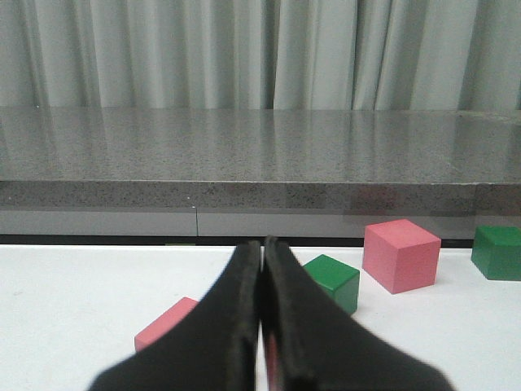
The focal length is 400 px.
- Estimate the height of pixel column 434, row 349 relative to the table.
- Its height is 0.0 cm.
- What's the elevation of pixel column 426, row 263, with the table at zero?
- It's 3.3 cm up.
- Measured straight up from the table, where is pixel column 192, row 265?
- It's 0.0 cm up.
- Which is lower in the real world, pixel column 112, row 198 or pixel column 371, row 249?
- Pixel column 371, row 249 is lower.
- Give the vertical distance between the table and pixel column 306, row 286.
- It's 22.5 cm up.
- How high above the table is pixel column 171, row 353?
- It's 23.0 cm up.
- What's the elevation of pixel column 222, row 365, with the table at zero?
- Its height is 23.1 cm.
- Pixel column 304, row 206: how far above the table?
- It's 5.9 cm up.
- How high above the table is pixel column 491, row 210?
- It's 5.7 cm up.
